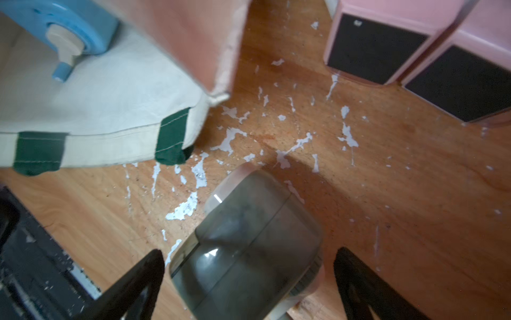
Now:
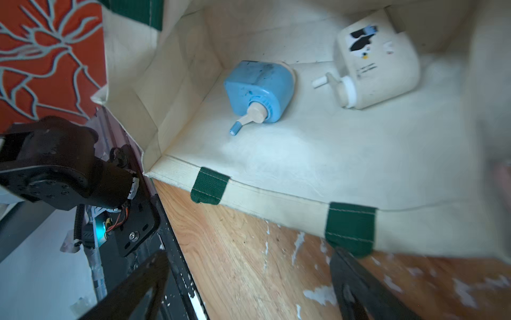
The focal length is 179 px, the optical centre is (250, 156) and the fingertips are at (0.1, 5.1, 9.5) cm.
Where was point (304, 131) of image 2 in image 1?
[137, 51]
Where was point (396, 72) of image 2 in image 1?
out of view
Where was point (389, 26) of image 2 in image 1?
out of view
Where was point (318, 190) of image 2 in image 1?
[154, 112]
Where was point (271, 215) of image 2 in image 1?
[118, 157]
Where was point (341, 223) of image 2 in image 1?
[166, 136]
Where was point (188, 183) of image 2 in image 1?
[6, 156]
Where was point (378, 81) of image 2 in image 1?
out of view
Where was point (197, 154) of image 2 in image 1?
[11, 118]
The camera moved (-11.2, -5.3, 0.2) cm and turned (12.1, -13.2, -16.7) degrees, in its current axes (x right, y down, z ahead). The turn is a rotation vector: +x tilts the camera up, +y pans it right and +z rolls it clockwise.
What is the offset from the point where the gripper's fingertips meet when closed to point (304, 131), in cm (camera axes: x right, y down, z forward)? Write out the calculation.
Match in image 1: (137, 51)
Lens distortion: small
With the camera's turn undone = (137, 51) rotated by (-12.1, 13.2, 16.7) degrees = (218, 86)
Shift in x = 218 − 304 = -86 px
Pixels from centre = 218 − 250 = -32 px
Depth = (focal length × move right − pixels from centre × move ahead) / shift = (179 × (-11.2) − (-32) × 0.2) / (-86) = (-2004.8 − (-6.4)) / (-86) = -1998.4 / (-86) = 23.2 cm
Right of the camera ≈ 6.9 cm
Down from the camera ≈ -3.0 cm
From the fingertips = (right, down, depth) − fingertips = (6.9, -3.0, 23.2) − (0.1, 5.1, 9.5) = (6.8, -8.1, 13.7) cm
Is that point where the fingertips would close? no
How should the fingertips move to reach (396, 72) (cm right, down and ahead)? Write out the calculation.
Match in image 1: out of view, so can't triangulate
Depth ≈ 18.3 cm
Right of the camera ≈ 15.0 cm
Down from the camera ≈ -8.0 cm
From the fingertips = (right, down, depth) − fingertips = (15.0, -8.0, 18.3) − (0.1, 5.1, 9.5) = (14.9, -13.1, 8.8) cm
Is that point where the fingertips would close? no
